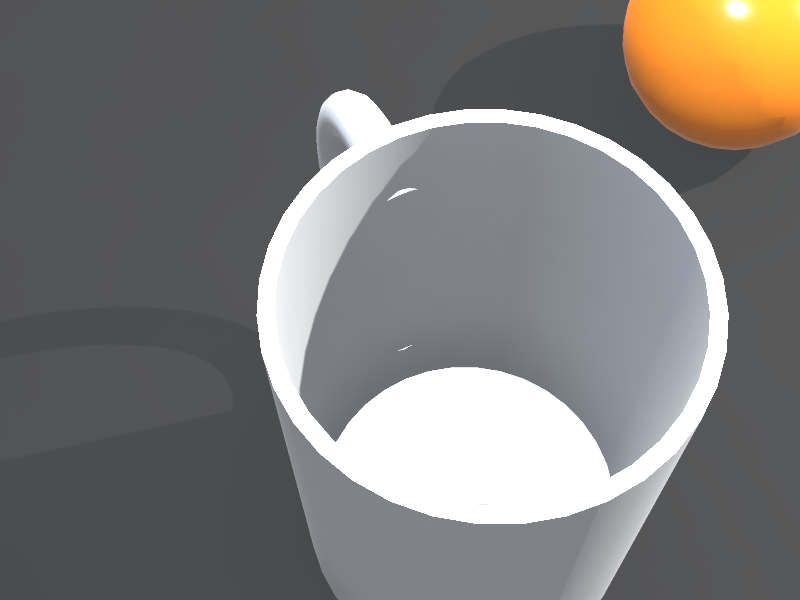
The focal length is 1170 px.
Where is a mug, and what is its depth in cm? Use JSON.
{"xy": [484, 351], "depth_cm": 29.4}
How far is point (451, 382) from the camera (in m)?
0.30
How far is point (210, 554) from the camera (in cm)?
28.4
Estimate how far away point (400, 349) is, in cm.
28.5
